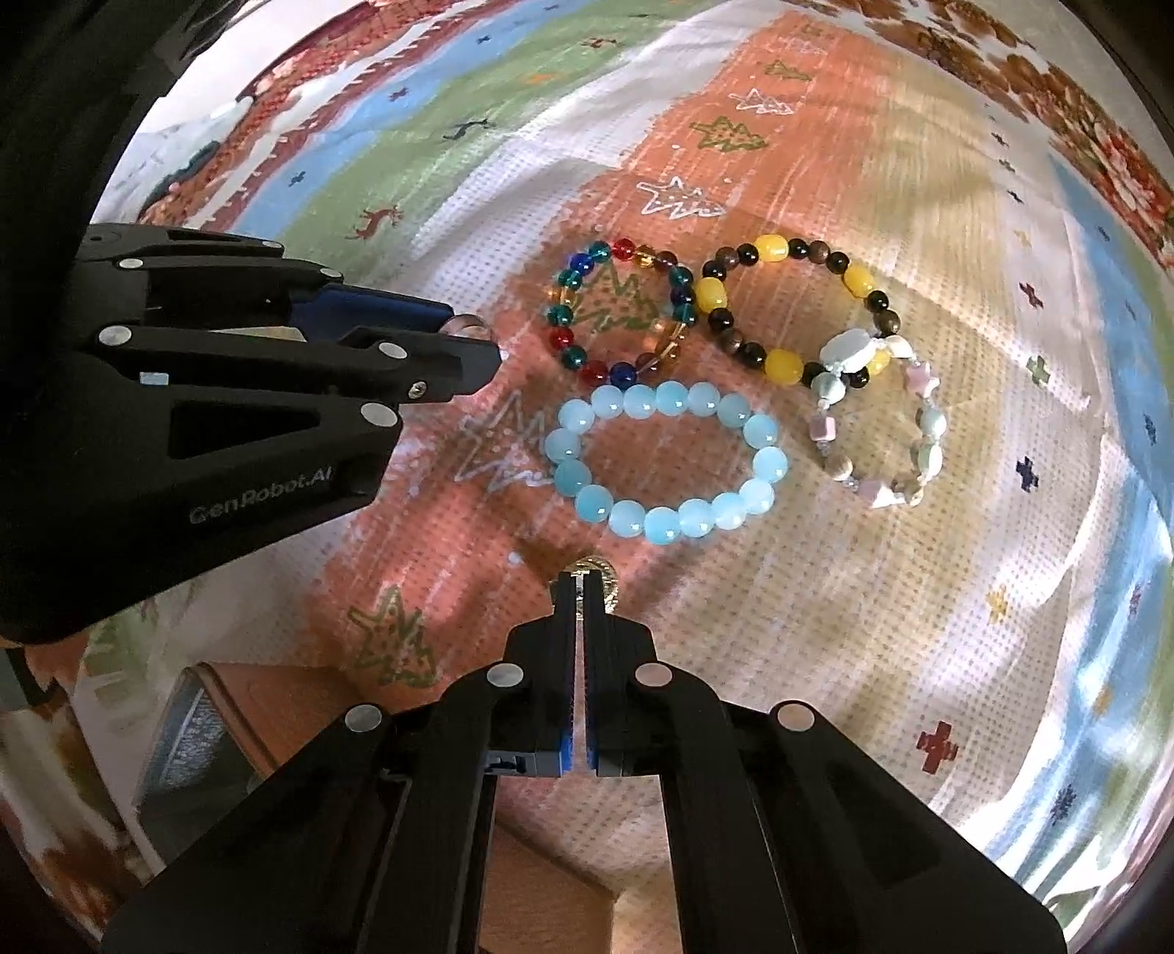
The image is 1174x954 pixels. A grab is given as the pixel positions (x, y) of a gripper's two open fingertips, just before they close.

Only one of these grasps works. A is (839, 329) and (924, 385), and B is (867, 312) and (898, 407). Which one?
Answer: B

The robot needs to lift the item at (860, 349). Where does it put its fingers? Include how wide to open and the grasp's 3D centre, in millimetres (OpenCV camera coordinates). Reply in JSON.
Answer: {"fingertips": [[828, 300], [890, 417]], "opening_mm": 52, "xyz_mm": [103, -47, 142]}

